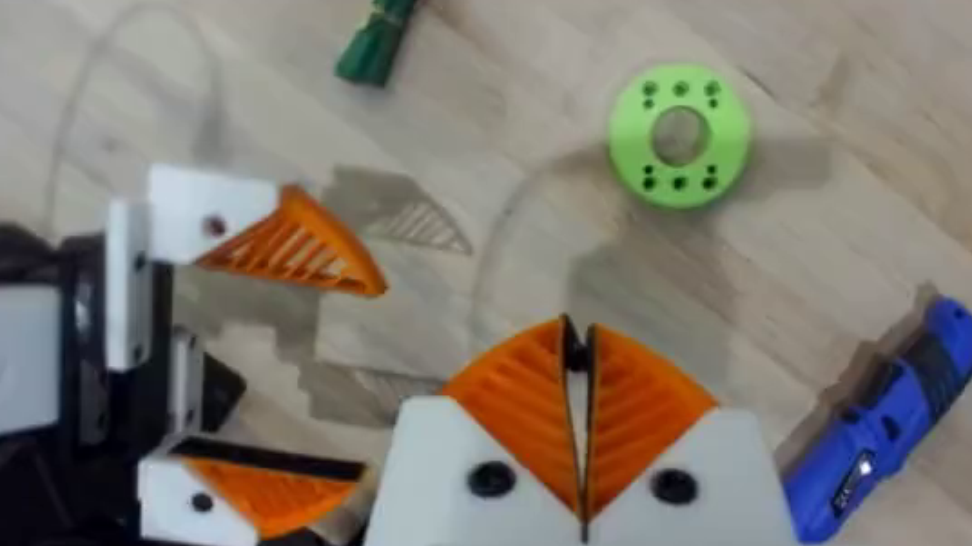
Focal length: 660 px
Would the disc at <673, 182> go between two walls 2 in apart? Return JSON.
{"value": false}
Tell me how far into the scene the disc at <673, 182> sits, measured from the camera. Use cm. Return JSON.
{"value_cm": 42.8}
